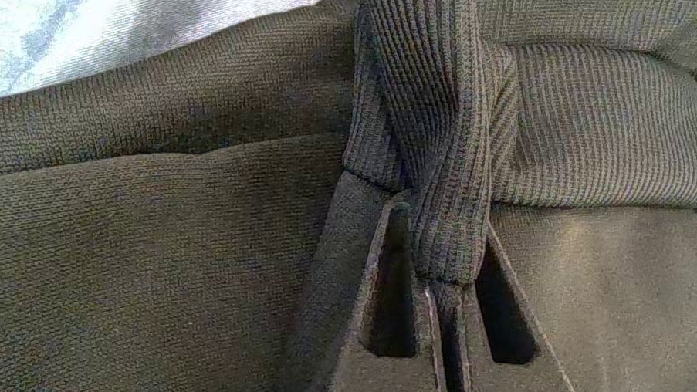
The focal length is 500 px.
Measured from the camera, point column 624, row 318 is 137 mm away.
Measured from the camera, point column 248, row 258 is 106 mm away.
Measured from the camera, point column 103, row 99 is 105 mm away.
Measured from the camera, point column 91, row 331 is 91 mm away.
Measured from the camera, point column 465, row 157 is 94 mm away.
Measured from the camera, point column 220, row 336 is 100 mm away.
